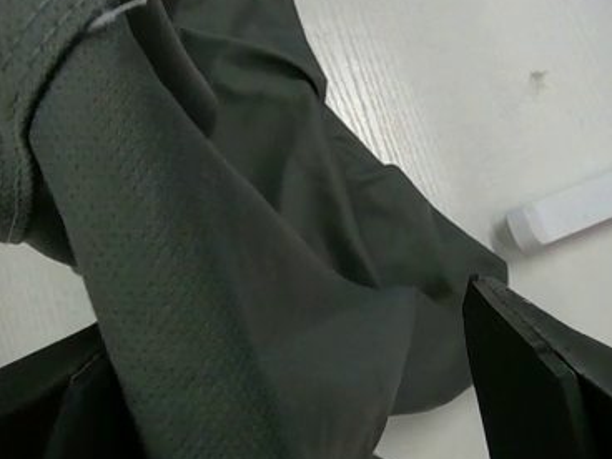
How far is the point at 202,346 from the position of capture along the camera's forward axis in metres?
0.089

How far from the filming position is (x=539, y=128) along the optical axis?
465 mm

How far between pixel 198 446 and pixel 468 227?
0.374 meters

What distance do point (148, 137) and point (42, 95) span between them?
14 millimetres

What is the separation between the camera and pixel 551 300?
0.433 meters

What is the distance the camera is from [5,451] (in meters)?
0.069

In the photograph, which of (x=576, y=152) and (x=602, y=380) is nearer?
(x=602, y=380)

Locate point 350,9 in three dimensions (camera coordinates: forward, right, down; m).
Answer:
(0.477, 0.033, -0.163)

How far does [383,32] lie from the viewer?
0.475m

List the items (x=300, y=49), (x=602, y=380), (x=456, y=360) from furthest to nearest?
(x=300, y=49) → (x=456, y=360) → (x=602, y=380)

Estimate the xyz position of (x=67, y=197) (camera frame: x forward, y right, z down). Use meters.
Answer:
(0.086, -0.031, -0.004)

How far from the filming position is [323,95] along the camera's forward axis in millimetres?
450

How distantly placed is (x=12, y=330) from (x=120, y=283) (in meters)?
0.349

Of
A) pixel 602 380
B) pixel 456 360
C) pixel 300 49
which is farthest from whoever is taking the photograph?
pixel 300 49

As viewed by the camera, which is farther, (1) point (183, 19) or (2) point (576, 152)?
(2) point (576, 152)

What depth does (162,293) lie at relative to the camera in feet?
0.288

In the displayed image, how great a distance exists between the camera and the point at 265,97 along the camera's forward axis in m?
0.440

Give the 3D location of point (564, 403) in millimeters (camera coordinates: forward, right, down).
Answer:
(85, 34, 22)

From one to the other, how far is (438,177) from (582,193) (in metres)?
0.097

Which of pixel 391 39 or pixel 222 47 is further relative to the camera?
pixel 391 39

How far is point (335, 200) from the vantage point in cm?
41.0

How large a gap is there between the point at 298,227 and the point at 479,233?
12.7 cm

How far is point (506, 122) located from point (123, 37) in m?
0.416
